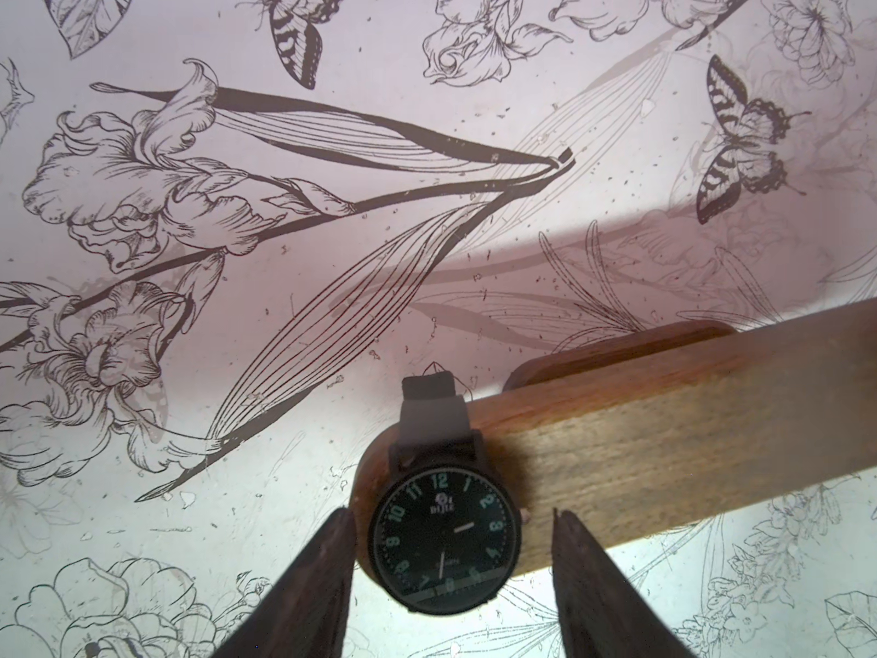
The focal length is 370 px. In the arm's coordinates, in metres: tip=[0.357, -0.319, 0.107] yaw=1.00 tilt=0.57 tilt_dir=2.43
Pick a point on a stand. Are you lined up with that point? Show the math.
Stand: pixel (688, 432)
Going straight down, the gripper lands at: (456, 531)
Offset right in the image ~ 0.070 m
Offset up in the image ~ 0.021 m
Image right, in the arm's axes = (cos(yaw), sin(yaw)) = (cos(1.00), sin(1.00)) = (0.540, 0.841)
Image up, in the arm's axes = (-sin(yaw), cos(yaw)) = (-0.841, 0.540)
Move = offset right * image right + offset up * image up = 0.070 * (0.540, 0.841) + 0.021 * (-0.841, 0.540) = (0.020, 0.070) m
Target = tip + move = (0.357, -0.319) + (0.020, 0.070) = (0.377, -0.249) m
Distance to move = sqrt(0.020**2 + 0.070**2) = 0.073 m
Lined up (within 0.02 m)? 0.073 >= 0.02, so no
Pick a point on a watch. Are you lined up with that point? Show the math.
Watch: pixel (444, 533)
Going straight down, the gripper lands at: (456, 531)
Offset right in the image ~ -0.003 m
Offset up in the image ~ 0.001 m
Image right, in the arm's axes = (cos(yaw), sin(yaw)) = (cos(1.00), sin(1.00)) = (0.540, 0.841)
Image up, in the arm's axes = (-sin(yaw), cos(yaw)) = (-0.841, 0.540)
Move = offset right * image right + offset up * image up = -0.003 * (0.540, 0.841) + 0.001 * (-0.841, 0.540) = (-0.002, -0.002) m
Target = tip + move = (0.357, -0.319) + (-0.002, -0.002) = (0.355, -0.321) m
Distance to move = sqrt((-0.002)**2 + (-0.002)**2) = 0.003 m
Lined up (within 0.02 m)? 0.003 < 0.02, so yes
